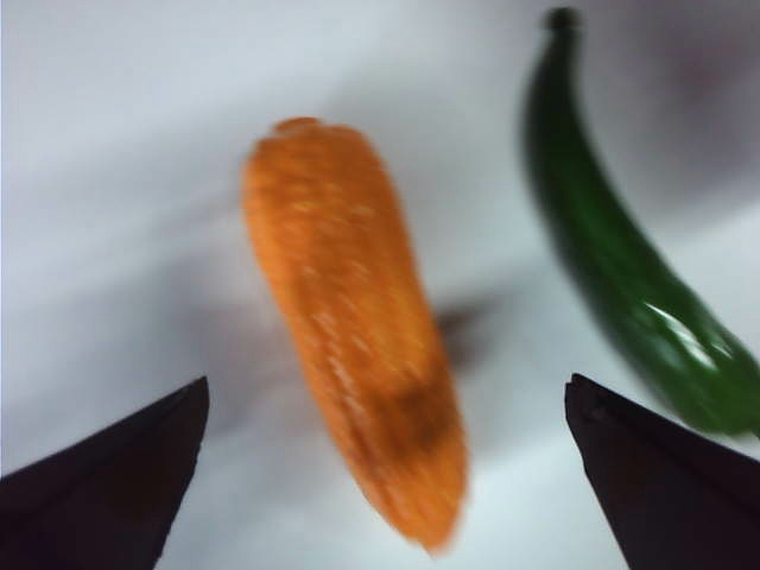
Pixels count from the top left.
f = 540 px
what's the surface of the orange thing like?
bumpy, with small lighter flecks
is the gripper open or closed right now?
the gripper is open, with a wide gap between its fingers.
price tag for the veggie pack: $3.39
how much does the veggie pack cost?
the veggie pack costs $3.39.
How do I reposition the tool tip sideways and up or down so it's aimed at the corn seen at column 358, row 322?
left: 1 cm and up: 1 cm
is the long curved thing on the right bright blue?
no, it's dark green
